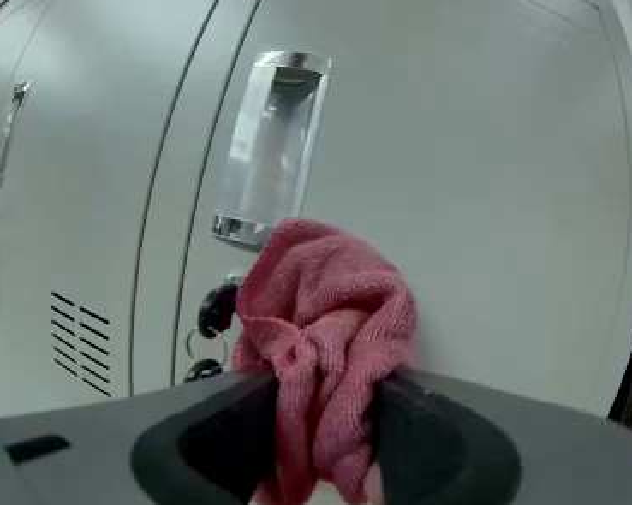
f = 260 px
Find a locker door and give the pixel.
(478, 132)

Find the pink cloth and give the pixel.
(324, 348)

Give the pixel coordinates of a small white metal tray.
No small white metal tray in view

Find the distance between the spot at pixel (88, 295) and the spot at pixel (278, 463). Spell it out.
Sixteen centimetres

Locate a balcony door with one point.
Balcony door not visible

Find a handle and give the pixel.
(269, 148)

